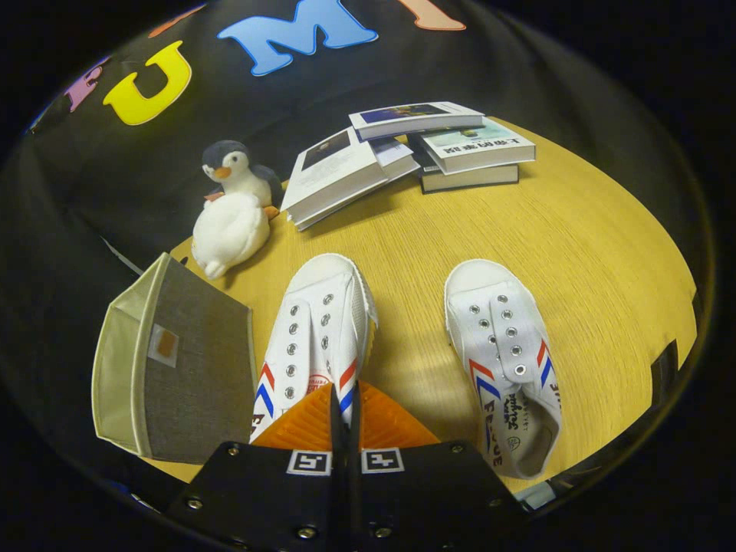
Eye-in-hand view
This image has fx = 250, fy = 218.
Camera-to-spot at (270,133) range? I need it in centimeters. It's 57 cm away.
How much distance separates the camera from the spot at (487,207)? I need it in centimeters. Estimated at 33 cm.
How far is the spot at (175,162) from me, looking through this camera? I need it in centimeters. The depth is 53 cm.
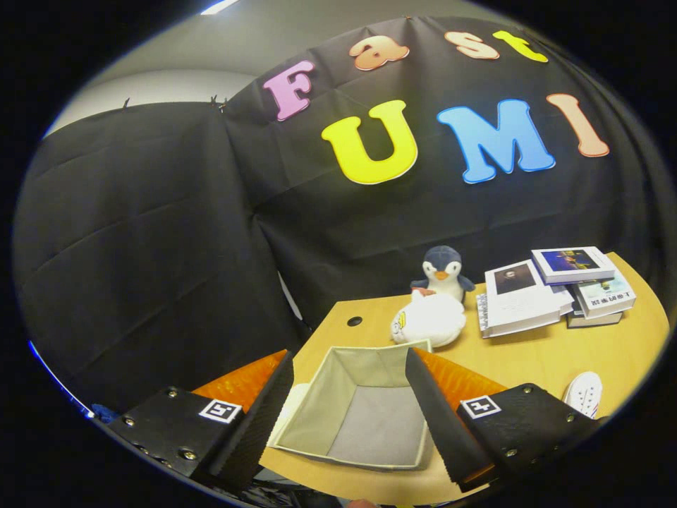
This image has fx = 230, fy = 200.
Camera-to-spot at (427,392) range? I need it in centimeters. It's 9 cm away.
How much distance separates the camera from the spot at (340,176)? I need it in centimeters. Estimated at 83 cm.
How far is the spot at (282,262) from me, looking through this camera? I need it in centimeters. The depth is 111 cm.
